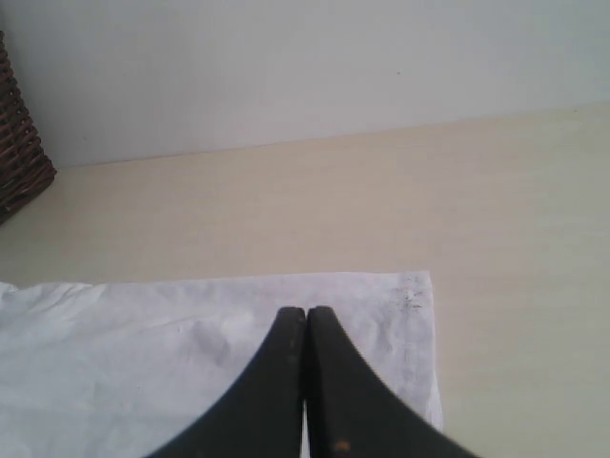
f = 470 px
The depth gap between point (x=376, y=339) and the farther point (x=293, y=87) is 10.5 inches.
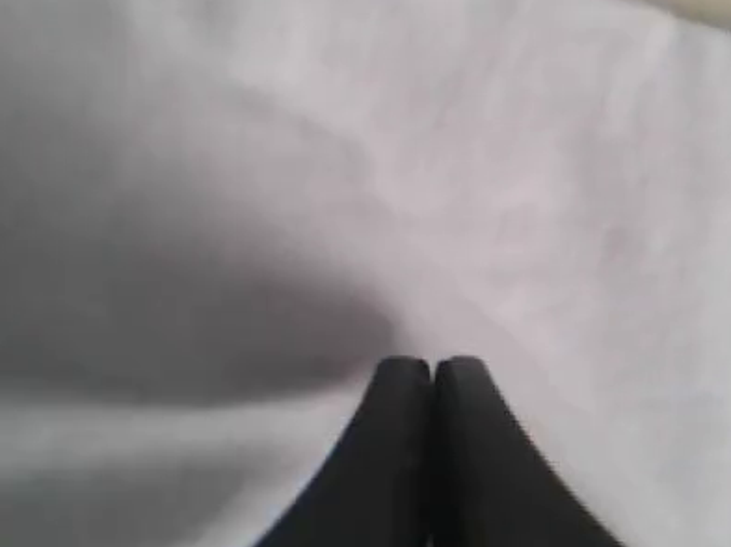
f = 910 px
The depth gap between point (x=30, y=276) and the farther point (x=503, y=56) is 1.2 inches.
